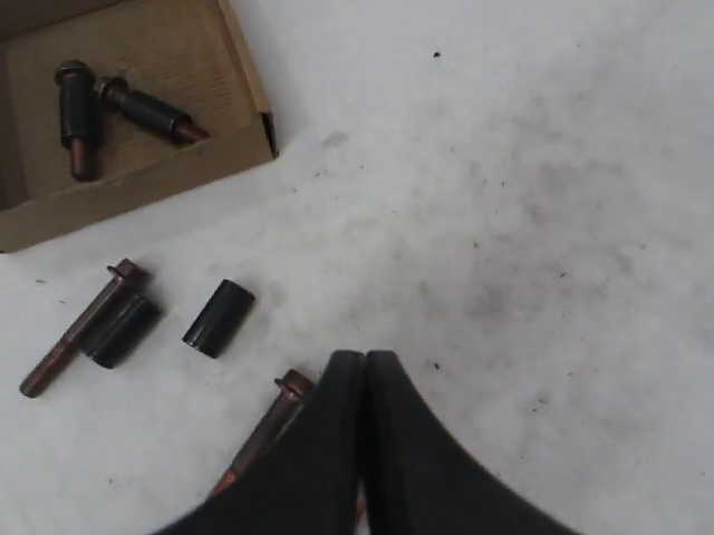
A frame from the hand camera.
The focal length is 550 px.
**Question:** What depth would a depth sensor at the camera report for pixel (x=683, y=350)?
**Answer:** around 25.1 cm

**Question:** i need the depth for the lone sleeve at (x=218, y=317)
**Answer:** around 25.0 cm

**Question:** pixel (x=167, y=312) or pixel (x=314, y=489) nearer to camera
**Answer:** pixel (x=314, y=489)

**Question:** How far away does pixel (x=539, y=480) sit from the point where this was shot?
**Answer:** around 23.2 cm

**Question:** Less than 12 cm from the camera: is that where pixel (x=468, y=469) is?
**Answer:** yes

**Question:** Tell me the distance from the camera to pixel (x=600, y=318).
**Answer:** around 25.8 cm

